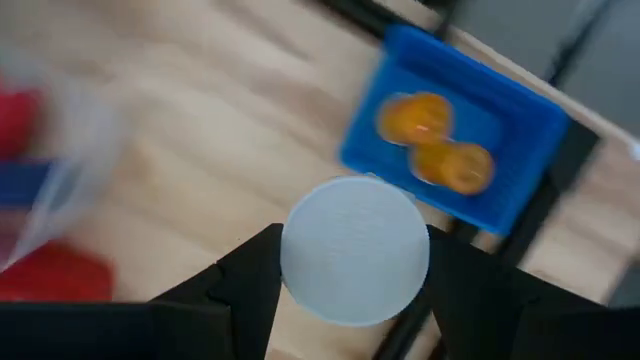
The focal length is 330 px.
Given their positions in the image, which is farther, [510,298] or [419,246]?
[419,246]

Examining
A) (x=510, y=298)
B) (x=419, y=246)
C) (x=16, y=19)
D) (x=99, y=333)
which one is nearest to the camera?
(x=99, y=333)

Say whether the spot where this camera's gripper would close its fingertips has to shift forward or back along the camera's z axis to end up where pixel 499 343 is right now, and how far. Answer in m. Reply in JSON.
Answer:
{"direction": "back", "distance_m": 0.045}

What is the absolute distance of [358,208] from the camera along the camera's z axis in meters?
0.096

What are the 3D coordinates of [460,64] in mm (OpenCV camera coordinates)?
(110, -92, 252)

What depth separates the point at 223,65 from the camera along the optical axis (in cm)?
29.4

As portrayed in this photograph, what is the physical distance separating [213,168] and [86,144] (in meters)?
0.117

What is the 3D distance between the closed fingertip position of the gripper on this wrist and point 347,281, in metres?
0.018

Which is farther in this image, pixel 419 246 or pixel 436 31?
pixel 436 31

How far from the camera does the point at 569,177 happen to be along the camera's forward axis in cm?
30.1

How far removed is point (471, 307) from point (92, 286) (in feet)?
1.073

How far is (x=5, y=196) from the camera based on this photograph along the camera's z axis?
0.243 meters

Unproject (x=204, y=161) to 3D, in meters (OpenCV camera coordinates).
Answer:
(-0.109, -0.019, 0.305)

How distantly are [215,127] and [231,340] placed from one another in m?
0.267

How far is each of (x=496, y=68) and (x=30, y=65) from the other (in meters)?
0.425

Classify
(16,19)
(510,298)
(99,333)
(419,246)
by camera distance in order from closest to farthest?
(99,333) < (510,298) < (419,246) < (16,19)

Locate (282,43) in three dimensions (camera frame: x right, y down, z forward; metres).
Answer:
(-0.034, -0.126, 0.295)

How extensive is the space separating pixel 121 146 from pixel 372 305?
29.4cm

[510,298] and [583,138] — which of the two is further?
[583,138]

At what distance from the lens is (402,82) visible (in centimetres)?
30.0

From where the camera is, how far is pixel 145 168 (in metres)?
0.303

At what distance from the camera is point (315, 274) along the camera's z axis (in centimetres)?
9.5

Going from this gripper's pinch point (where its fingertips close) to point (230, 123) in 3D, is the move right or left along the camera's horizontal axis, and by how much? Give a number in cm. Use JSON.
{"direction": "left", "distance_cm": 9.4}

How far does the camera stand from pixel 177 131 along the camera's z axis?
0.985 feet

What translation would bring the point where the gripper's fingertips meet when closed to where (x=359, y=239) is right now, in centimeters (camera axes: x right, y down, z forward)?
(0.1, -0.2, -1.4)

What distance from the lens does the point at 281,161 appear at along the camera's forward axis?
0.309 metres

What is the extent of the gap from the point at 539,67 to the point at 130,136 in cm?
41.5
